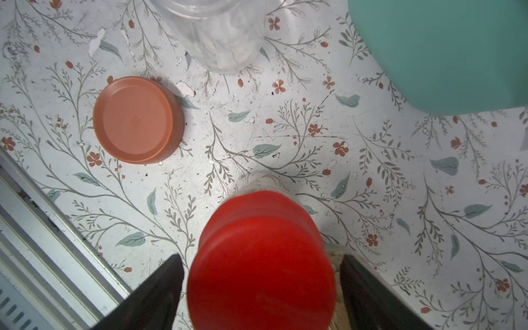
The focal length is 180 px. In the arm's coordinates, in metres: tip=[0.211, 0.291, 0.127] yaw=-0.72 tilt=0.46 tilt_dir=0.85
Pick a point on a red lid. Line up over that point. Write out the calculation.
Red lid: pixel (257, 256)
Going straight down, the gripper lands at: (263, 266)
Offset right in the picture: about -0.003 m
Offset up in the picture: about 0.015 m
Picture right, in the arm's axes = (cos(yaw), sin(yaw)) = (cos(-0.72), sin(-0.72)) = (0.752, -0.659)
Picture up, in the arm's axes = (-sin(yaw), cos(yaw)) = (0.659, 0.752)
Move = offset right * picture right + offset up * picture up = -0.003 * (0.752, -0.659) + 0.015 * (0.659, 0.752) = (0.008, 0.013) m
Goal = tip + move = (0.211, 0.291) + (0.008, 0.013) = (0.219, 0.304) m
Distance to move = sqrt(0.008^2 + 0.013^2) = 0.015 m
Lined up before moving (within 0.02 m)? 0.015 < 0.02, so yes
